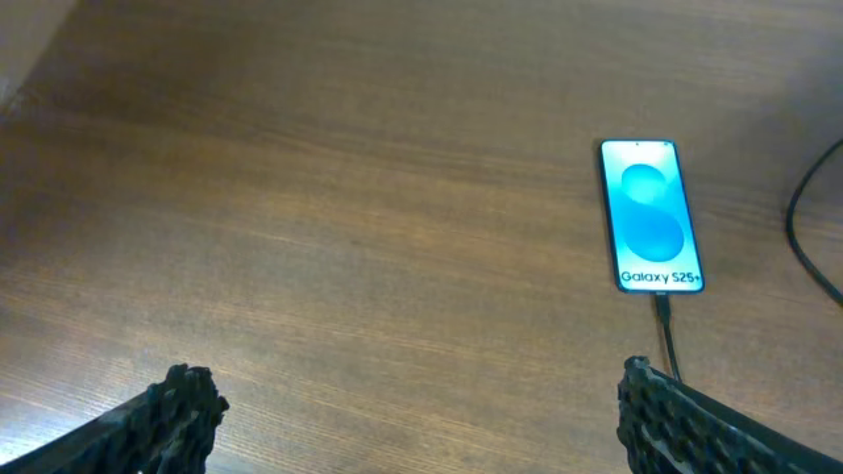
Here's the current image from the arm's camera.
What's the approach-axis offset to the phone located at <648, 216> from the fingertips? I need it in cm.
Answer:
About 30.1cm, forward only.
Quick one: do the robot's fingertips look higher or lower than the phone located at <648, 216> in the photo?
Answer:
The robot's fingertips are lower in the photo.
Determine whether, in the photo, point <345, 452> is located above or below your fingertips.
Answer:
Point <345, 452> appears below the fingertips in the photo.
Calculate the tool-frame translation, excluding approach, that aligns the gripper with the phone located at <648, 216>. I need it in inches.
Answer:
It's 8.4in right and 3.4in down in the gripper's frame.
